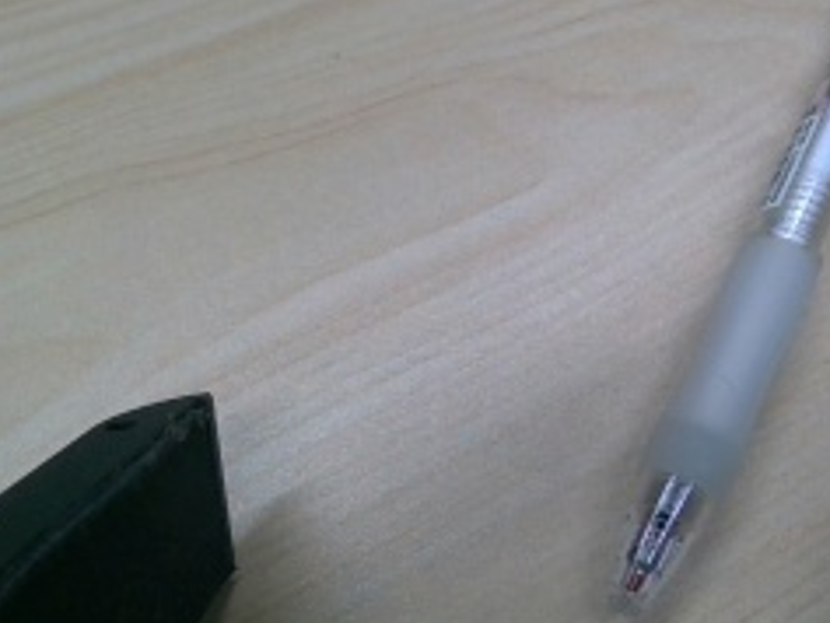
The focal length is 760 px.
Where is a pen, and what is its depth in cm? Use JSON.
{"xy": [705, 425], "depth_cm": 9.5}
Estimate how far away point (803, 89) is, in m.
0.134
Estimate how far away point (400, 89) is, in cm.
13.4
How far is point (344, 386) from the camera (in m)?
0.109
